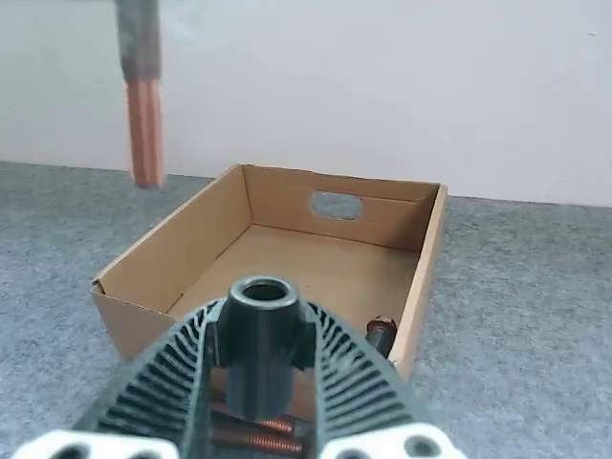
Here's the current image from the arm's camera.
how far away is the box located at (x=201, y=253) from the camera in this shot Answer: 349 mm
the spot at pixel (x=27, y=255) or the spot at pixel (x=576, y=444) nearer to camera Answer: the spot at pixel (x=576, y=444)
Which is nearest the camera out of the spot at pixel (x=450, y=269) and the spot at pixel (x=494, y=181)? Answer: the spot at pixel (x=450, y=269)
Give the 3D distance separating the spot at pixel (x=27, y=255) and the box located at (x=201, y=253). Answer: 187 mm
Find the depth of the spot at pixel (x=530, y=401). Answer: 242 mm
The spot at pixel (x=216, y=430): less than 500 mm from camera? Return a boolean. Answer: true
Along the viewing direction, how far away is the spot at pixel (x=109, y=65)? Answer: 491 mm
